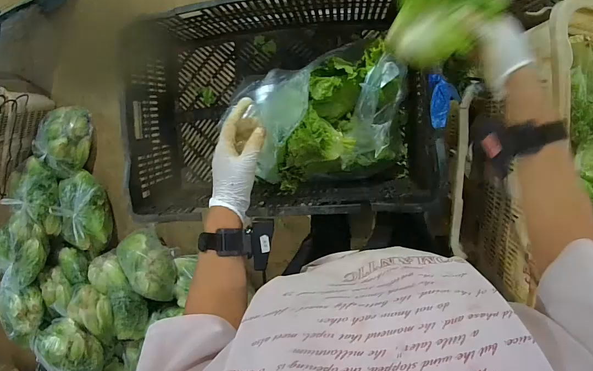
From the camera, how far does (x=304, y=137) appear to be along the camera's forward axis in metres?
0.547

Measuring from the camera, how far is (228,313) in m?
0.393

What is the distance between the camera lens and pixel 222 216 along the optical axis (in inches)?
17.03

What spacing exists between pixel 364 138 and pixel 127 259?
3.524ft

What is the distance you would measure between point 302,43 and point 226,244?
1.650 feet

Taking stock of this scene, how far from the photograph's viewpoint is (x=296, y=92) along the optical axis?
545 millimetres

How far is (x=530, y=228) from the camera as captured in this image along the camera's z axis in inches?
12.41

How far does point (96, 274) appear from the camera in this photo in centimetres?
120.6

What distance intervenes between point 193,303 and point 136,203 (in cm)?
31.8

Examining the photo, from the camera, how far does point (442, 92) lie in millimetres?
502

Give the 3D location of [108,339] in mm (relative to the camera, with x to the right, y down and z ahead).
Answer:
(-818, 628, 1159)

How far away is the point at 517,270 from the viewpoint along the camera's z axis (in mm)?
521

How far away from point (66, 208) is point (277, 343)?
1.417 metres

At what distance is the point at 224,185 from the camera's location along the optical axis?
0.436 metres

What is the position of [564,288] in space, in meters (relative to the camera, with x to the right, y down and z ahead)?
(0.254, 0.098, 0.237)

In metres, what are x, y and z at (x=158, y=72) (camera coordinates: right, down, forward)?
(-0.342, -0.274, 0.739)
